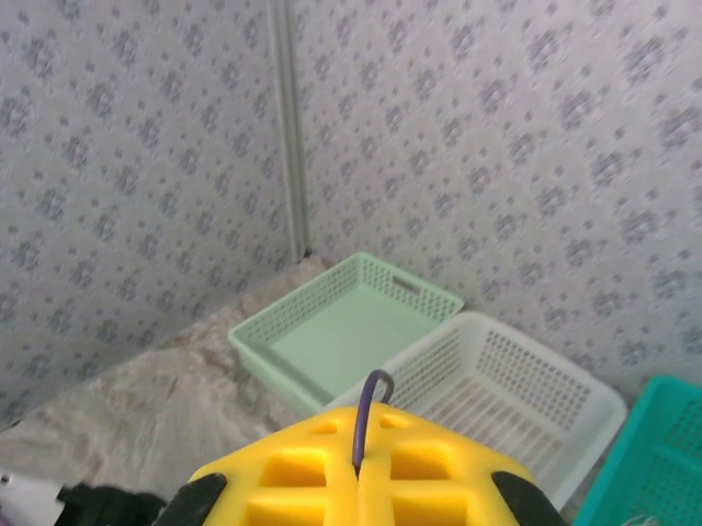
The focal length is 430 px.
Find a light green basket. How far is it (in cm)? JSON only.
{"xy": [337, 328], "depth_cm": 82.4}
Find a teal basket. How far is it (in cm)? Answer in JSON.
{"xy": [649, 477], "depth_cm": 57.4}
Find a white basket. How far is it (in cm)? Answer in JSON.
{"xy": [478, 378], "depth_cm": 71.0}
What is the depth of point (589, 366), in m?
0.692
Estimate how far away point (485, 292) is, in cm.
77.3
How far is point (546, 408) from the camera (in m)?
0.637
